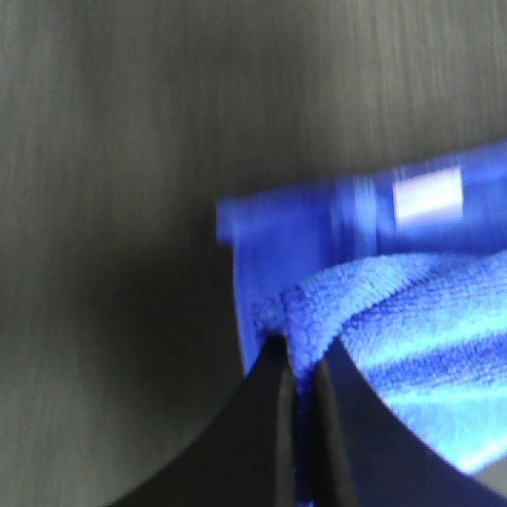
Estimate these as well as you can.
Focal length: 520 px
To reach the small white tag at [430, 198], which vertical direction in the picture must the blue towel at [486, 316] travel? up
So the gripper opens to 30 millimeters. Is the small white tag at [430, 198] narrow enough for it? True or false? true
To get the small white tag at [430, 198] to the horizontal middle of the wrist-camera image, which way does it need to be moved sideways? left
